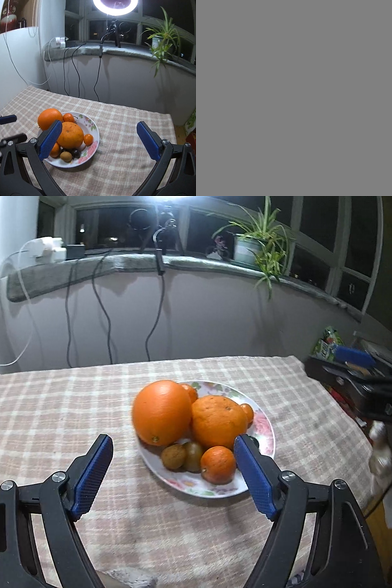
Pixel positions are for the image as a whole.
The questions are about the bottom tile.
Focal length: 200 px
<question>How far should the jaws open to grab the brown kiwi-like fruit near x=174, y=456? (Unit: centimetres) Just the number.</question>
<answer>2.6</answer>
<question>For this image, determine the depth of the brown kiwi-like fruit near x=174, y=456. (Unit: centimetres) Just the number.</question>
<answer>18.8</answer>
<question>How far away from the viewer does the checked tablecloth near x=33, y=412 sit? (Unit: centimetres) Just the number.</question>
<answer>25.3</answer>
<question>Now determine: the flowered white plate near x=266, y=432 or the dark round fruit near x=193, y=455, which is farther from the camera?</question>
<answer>flowered white plate</answer>
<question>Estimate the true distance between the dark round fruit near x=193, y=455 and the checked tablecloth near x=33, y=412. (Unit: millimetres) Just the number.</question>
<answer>252</answer>
